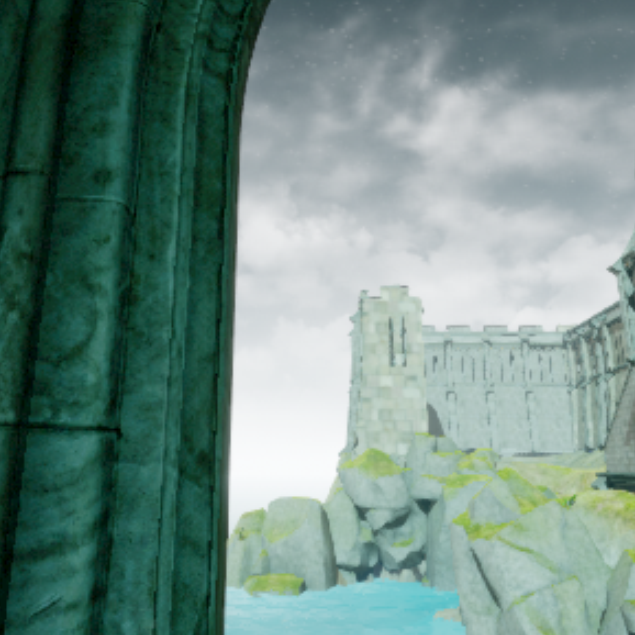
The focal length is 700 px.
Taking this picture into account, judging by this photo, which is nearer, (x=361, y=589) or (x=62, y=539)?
(x=62, y=539)

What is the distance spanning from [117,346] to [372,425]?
5477 cm

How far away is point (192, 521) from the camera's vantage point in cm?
136

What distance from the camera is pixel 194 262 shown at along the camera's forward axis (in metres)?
1.44

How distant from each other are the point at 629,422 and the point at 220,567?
42.2 m

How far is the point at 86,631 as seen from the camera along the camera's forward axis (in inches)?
47.3

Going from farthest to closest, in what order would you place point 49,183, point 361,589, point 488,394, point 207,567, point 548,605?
point 488,394 > point 361,589 > point 548,605 > point 207,567 > point 49,183

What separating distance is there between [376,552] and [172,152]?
175 feet

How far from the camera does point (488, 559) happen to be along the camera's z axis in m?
33.7

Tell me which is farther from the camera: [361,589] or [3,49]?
[361,589]

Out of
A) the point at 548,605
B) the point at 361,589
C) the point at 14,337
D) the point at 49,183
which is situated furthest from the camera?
the point at 361,589

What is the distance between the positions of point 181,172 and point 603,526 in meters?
38.3

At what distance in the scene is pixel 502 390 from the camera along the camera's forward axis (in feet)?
227

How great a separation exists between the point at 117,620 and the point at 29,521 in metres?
0.23

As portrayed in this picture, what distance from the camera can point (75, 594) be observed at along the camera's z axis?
119cm

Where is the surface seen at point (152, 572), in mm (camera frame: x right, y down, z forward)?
(-292, 439, 1285)

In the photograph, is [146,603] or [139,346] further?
[139,346]

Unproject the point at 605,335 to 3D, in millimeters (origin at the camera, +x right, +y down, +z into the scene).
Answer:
(23805, 1119, 59839)

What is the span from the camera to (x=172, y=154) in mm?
1444

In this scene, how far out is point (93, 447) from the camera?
124 cm

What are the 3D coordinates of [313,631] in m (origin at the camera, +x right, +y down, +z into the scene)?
(-0.37, 18.22, 43.97)

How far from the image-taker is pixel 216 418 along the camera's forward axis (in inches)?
55.0

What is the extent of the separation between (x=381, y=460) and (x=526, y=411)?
21748 millimetres
